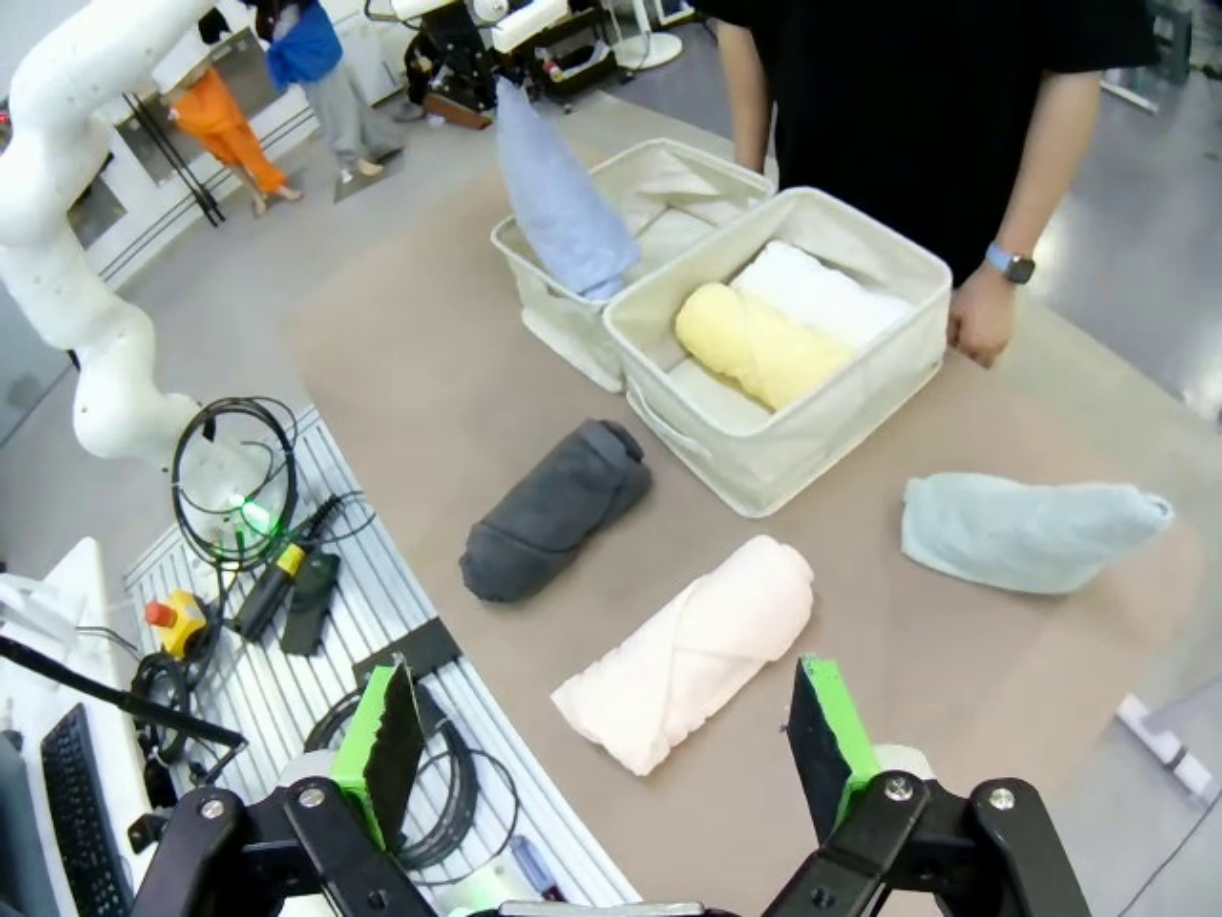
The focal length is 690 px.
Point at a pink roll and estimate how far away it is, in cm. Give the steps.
Location: (652, 692)
Opposite edges: (590, 740), (808, 566)
Apparent size = √((808 − 590)² + (740 − 566)²) = 279 px
Real size ≈ 22.0 cm
Depth = focal length × real size / apparent size = 690 × 22.0 / 279 = 54.4 cm
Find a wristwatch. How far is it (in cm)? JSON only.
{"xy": [1016, 268], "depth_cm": 65.7}
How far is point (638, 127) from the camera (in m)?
2.661
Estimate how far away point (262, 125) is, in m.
3.454
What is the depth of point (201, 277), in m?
3.127
